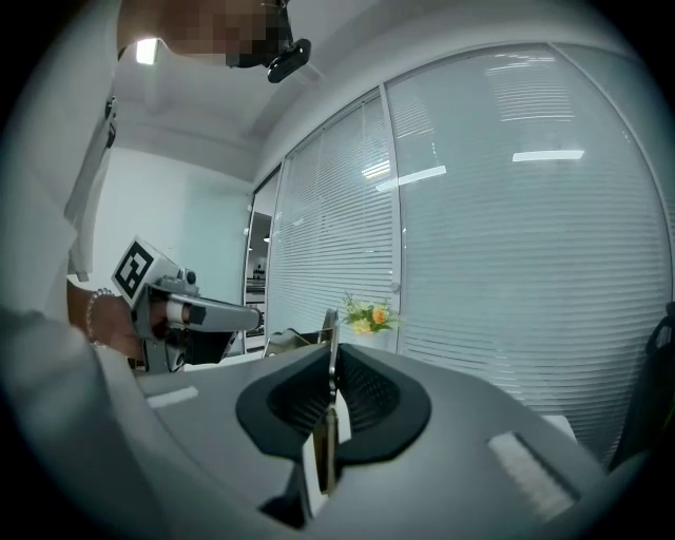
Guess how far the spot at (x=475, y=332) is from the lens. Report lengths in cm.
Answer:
36.6 cm, roughly.
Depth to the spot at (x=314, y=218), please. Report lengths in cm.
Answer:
Roughly 96.7 cm.
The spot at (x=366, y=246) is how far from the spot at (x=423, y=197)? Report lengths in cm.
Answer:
About 30.0 cm apart.
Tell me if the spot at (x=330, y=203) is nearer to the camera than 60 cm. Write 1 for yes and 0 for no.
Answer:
0
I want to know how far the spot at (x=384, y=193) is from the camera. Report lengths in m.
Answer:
Somewhere near 0.640 m.
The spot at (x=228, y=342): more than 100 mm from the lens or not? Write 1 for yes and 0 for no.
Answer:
1
